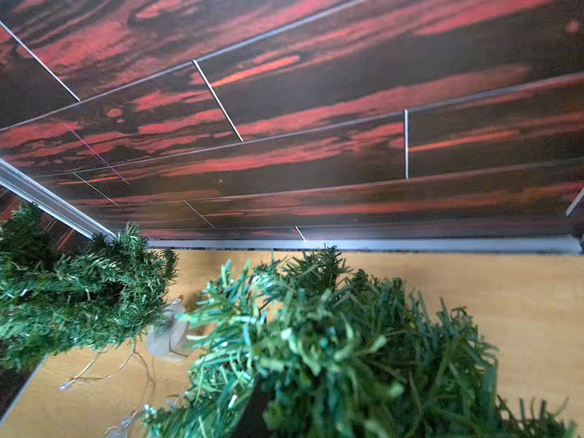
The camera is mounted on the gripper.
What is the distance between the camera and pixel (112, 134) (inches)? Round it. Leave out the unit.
17
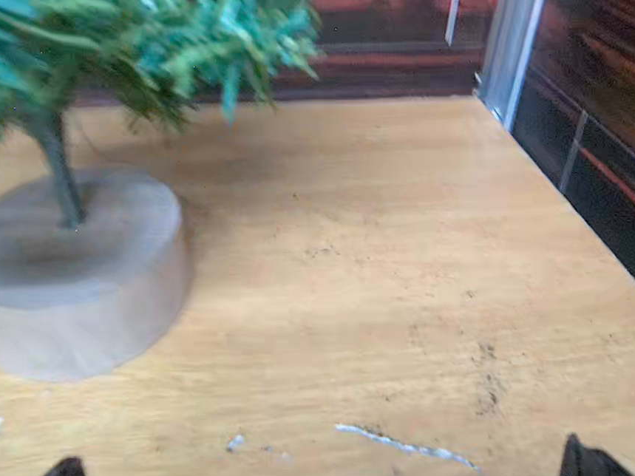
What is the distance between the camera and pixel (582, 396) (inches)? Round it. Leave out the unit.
10
